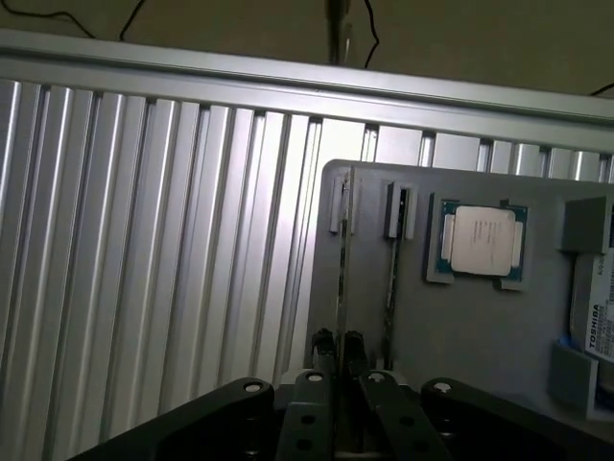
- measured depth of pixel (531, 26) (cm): 107
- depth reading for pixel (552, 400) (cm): 24
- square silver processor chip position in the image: (484, 240)
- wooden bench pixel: no wooden bench in view
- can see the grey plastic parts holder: yep
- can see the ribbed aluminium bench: yep
